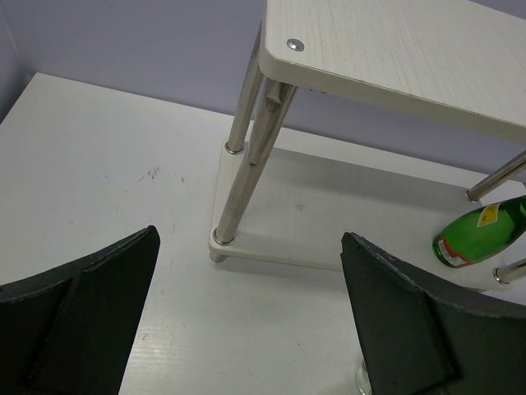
For the next grasp on the bottle at (485, 230), shift left or shift right?
Answer:
Hmm, right.
Should the TCP slide left or right to align with the polished steel leg at (278, 94)?
Answer:
It's right for the polished steel leg at (278, 94).
How far does the bottle at (485, 230) lie from the point of view of this shot?
Answer:
About 43.8 cm from the camera.
